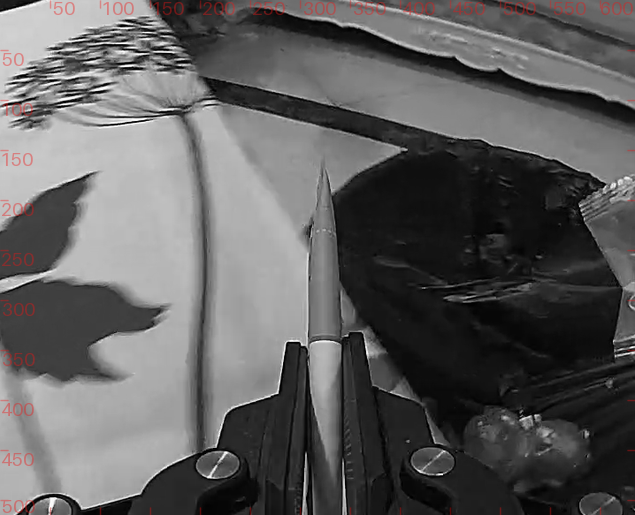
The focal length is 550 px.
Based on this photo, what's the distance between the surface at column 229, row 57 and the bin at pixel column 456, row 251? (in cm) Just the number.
126.4
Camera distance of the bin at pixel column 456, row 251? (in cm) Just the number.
40.6
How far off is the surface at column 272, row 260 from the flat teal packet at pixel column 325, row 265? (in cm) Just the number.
6.1
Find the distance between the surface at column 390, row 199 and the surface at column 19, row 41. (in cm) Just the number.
27.2
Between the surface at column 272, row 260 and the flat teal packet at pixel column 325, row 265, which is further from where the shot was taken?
surface at column 272, row 260
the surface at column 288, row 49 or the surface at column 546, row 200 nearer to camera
surface at column 546, row 200
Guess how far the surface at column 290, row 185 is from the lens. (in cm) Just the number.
114.7
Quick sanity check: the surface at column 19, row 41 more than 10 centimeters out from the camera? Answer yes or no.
Yes
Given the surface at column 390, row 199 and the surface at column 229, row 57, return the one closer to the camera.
surface at column 390, row 199
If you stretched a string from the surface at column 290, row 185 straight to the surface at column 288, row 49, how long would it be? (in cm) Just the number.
59.9
